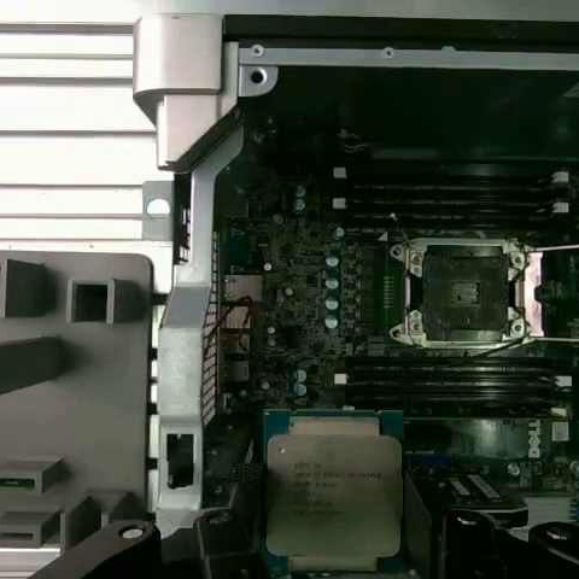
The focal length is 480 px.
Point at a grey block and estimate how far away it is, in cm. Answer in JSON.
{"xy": [25, 530], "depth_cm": 31.4}
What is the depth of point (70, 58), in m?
0.351
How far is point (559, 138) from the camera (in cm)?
28.7
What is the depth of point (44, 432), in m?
0.339
